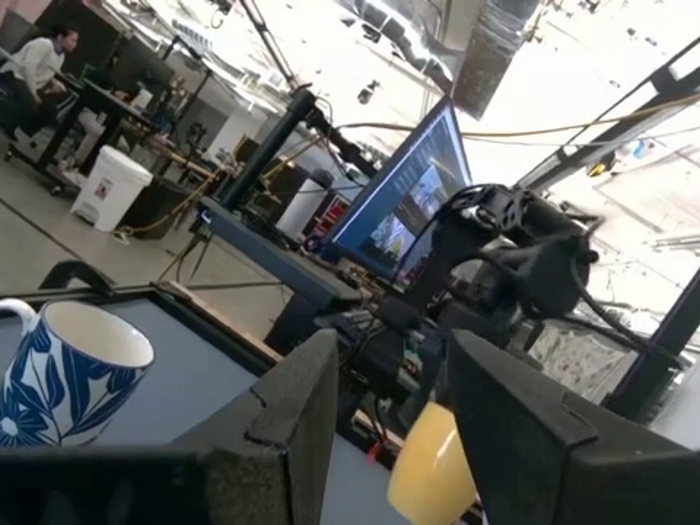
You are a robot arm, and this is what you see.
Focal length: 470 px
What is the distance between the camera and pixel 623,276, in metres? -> It's about 4.341 m away.
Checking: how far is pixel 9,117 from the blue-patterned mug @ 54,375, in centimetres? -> About 446.6 cm, straight-line.
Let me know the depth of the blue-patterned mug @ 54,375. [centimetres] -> Depth: 28.2 cm.
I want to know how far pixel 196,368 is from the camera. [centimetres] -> Roughly 65.5 cm.
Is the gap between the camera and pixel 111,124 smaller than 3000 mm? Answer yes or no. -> no
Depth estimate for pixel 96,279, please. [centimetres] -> Pixel 96,279 sits about 66.4 cm away.
